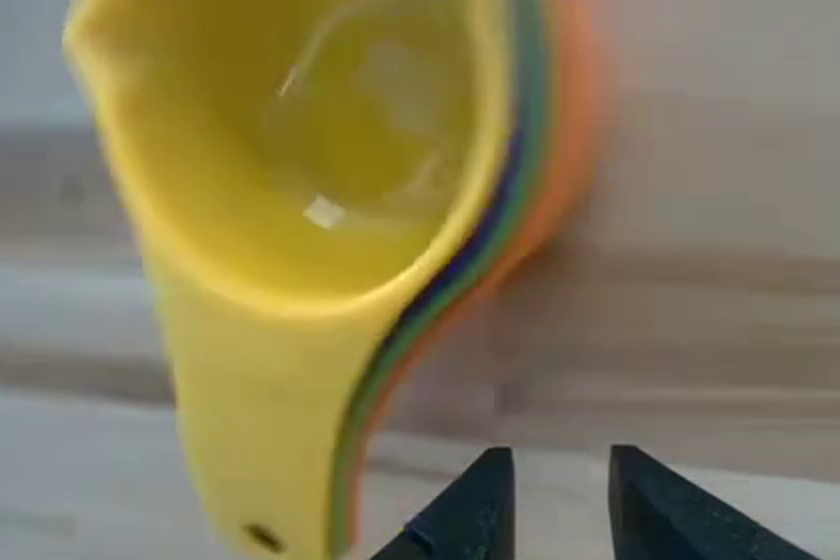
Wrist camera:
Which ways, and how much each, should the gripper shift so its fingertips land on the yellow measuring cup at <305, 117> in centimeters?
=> 5.1 centimeters to the left, then 5.6 centimeters up, then 4.4 centimeters forward
